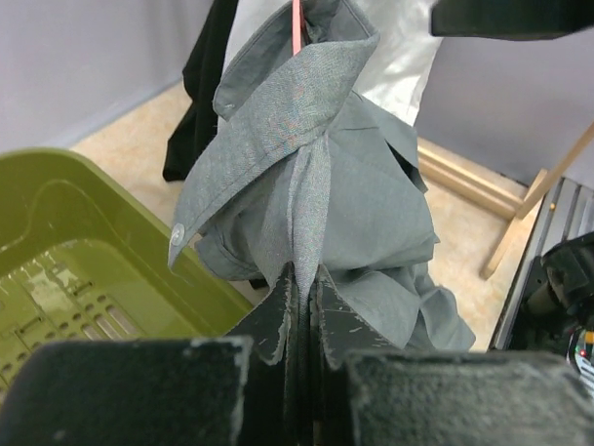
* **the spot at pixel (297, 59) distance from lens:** 0.15 metres
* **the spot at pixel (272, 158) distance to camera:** 0.14 metres
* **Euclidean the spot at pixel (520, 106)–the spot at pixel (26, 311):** 0.79 metres
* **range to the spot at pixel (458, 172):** 0.62 metres
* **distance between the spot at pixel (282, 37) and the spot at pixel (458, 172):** 0.50 metres
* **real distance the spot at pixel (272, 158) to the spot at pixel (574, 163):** 0.72 metres
